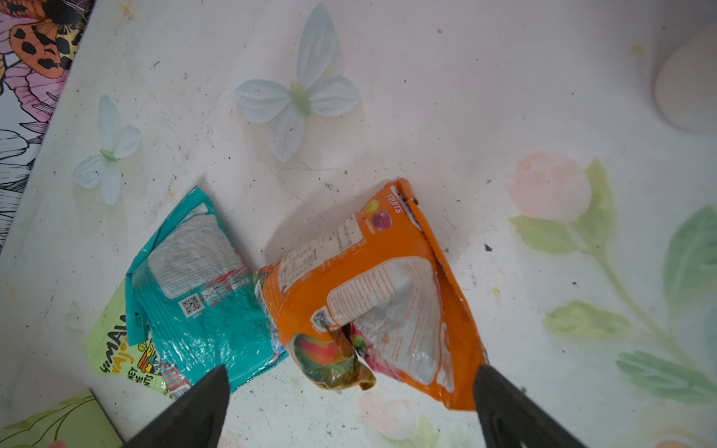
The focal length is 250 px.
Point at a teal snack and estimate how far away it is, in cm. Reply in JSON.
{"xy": [190, 299], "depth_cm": 17.7}
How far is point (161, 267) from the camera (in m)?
0.18
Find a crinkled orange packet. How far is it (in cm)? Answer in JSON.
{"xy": [362, 291], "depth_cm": 11.8}
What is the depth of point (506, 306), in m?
0.17
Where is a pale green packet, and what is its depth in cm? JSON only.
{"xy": [115, 358], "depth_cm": 23.3}
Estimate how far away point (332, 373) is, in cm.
14.2
